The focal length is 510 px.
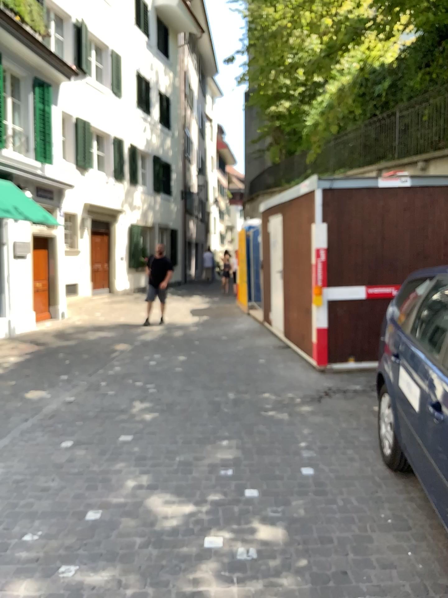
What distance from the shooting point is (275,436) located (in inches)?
168

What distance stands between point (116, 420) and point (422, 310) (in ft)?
9.65

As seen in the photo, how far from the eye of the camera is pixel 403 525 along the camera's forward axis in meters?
2.86

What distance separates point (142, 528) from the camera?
2932mm

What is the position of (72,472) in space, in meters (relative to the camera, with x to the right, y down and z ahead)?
(-1.12, 1.28, 3.70)

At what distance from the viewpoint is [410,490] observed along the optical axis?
3.24 m

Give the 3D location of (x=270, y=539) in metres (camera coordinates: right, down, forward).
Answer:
(0.25, 1.33, 2.77)

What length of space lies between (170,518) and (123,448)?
46.4 inches

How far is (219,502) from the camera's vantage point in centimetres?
320

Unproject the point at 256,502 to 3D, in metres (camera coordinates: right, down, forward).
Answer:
(0.20, 1.29, 3.18)

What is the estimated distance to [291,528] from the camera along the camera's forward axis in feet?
9.45

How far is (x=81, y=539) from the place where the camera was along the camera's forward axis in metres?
2.84

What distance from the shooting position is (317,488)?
3336 mm

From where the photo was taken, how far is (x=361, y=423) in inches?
176
